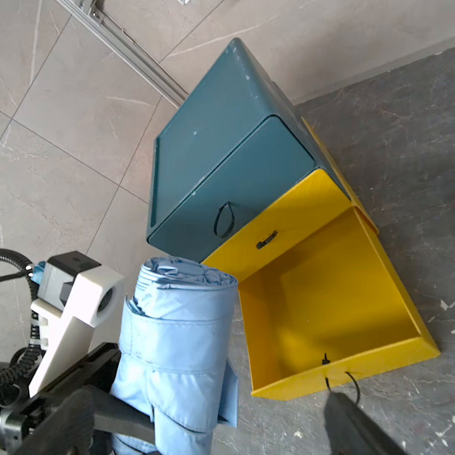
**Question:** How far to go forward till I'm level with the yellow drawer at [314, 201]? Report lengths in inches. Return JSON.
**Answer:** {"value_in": 9.1}

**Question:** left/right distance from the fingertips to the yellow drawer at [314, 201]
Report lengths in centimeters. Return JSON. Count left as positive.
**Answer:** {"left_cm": -10.7}

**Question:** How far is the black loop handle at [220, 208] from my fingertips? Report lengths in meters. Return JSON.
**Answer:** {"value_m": 0.222}

